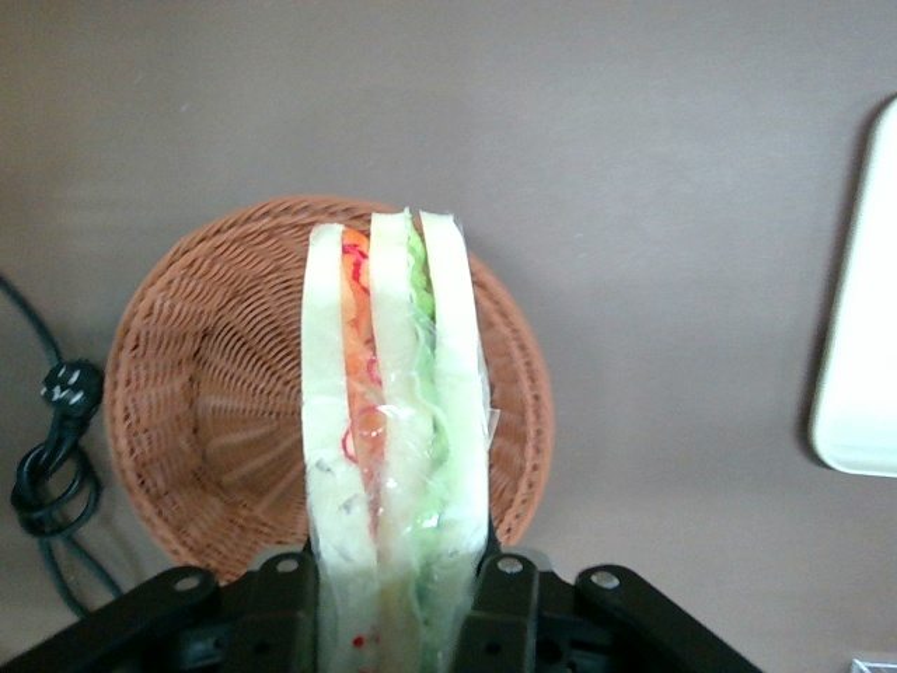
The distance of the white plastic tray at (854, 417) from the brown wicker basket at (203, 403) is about 472 millimetres.
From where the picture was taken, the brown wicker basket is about 394 millimetres away.
